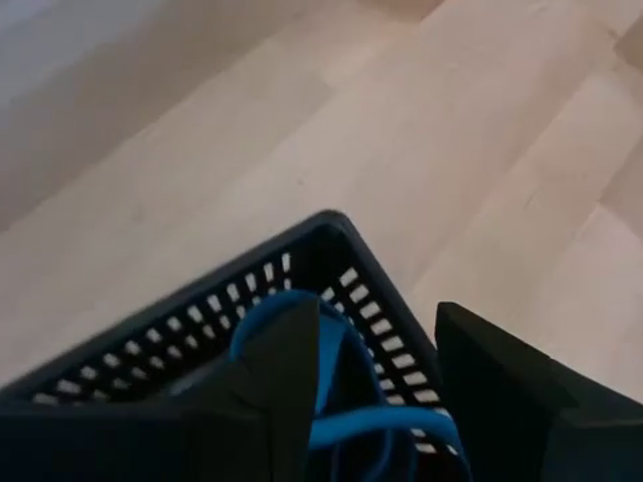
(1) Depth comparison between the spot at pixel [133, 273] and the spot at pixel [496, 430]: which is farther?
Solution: spot at pixel [133, 273]
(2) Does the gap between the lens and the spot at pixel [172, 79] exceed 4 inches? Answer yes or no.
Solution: yes
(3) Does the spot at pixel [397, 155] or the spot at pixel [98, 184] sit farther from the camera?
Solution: spot at pixel [397, 155]
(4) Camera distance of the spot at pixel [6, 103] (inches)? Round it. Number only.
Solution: 8
